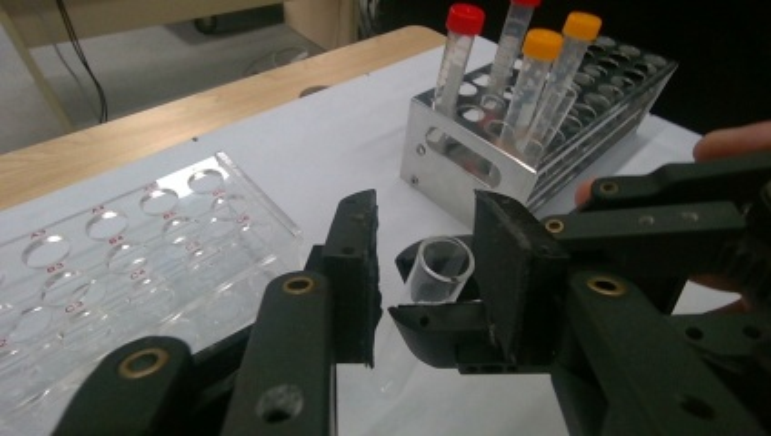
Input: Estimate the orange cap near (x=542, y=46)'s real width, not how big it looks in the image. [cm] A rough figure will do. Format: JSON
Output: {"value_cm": 2}
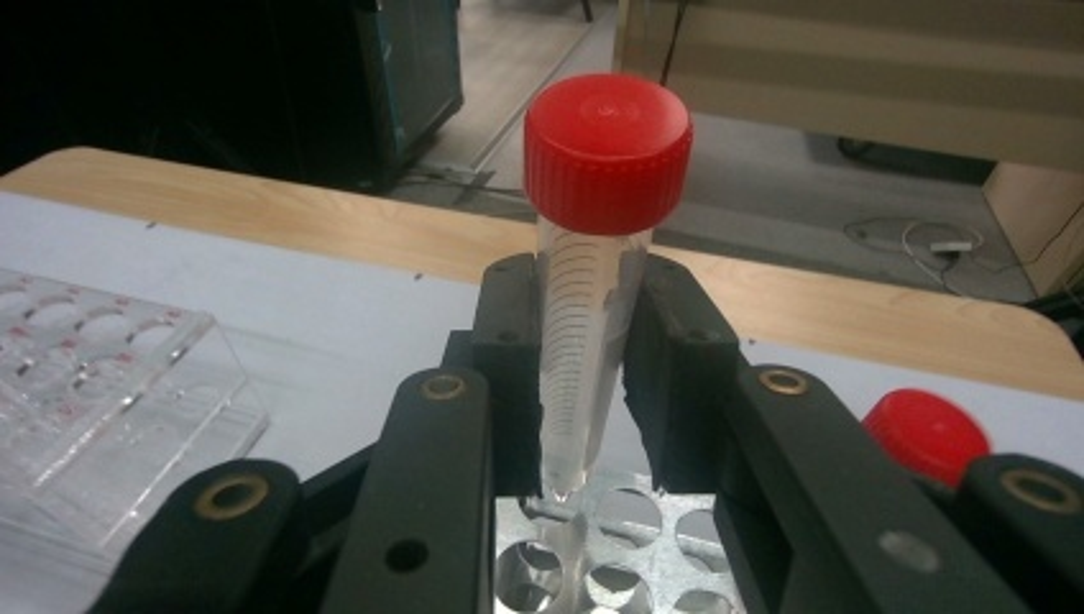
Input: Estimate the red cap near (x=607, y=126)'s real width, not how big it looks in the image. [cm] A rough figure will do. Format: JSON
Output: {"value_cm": 2}
